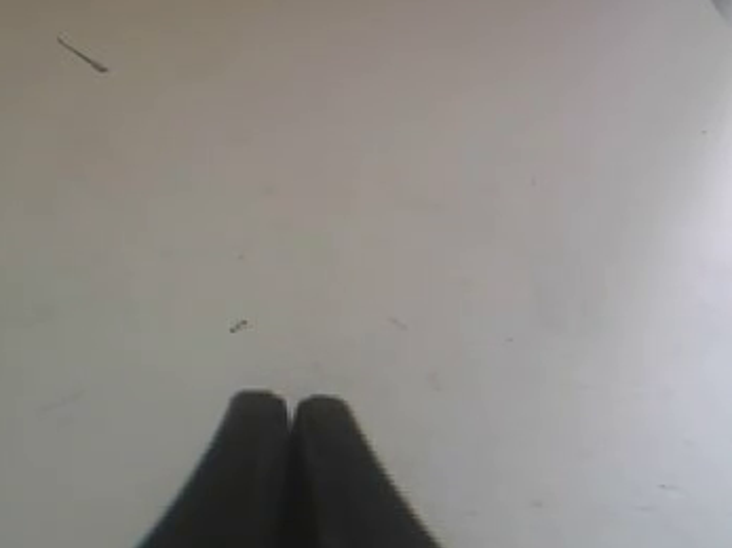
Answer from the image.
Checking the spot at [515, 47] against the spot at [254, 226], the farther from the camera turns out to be the spot at [515, 47].
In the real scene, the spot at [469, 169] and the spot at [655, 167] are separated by 77 mm, point to point.
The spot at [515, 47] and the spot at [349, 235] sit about 181 mm from each other.
